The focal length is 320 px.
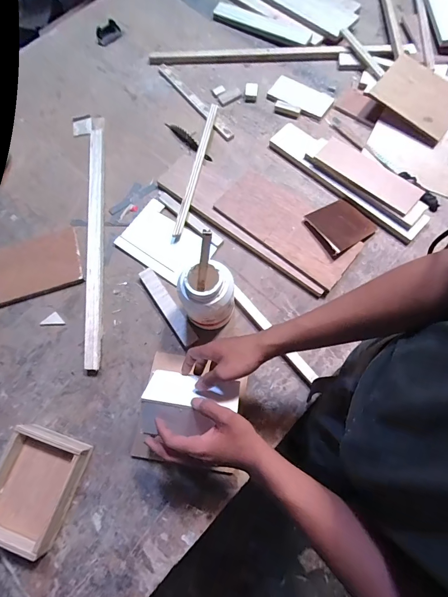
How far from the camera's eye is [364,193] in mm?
701

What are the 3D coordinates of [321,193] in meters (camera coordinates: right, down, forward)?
(0.228, -0.246, 0.744)

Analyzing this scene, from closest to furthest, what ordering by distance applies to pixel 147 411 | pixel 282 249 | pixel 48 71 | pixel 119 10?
1. pixel 147 411
2. pixel 282 249
3. pixel 48 71
4. pixel 119 10

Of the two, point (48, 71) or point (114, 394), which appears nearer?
point (114, 394)

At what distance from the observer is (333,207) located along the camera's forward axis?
2.346 ft

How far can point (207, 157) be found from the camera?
795 mm

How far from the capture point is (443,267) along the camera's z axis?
332 mm

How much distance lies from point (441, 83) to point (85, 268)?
977 millimetres

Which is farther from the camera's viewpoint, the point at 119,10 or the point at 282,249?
the point at 119,10

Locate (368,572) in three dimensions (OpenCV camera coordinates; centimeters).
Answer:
(14.3, 27.1, 31.4)

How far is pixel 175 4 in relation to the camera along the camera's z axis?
3.384 ft

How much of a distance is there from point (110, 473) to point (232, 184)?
64.0cm

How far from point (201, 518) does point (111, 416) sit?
9.36 inches

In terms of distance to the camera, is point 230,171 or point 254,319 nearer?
point 254,319

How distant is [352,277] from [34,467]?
0.700 metres

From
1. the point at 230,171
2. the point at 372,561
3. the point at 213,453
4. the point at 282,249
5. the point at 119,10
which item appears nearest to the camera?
the point at 372,561

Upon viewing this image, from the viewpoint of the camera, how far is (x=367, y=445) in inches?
12.59

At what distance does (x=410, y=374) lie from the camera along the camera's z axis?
30.7 centimetres

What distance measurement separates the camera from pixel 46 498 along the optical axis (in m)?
0.524

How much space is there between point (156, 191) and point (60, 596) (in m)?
0.781

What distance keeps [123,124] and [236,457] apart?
84.2 centimetres

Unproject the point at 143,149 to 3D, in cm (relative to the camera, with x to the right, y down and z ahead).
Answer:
(-20.6, -38.3, 81.5)

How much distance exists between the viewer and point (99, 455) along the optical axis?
1.876 feet
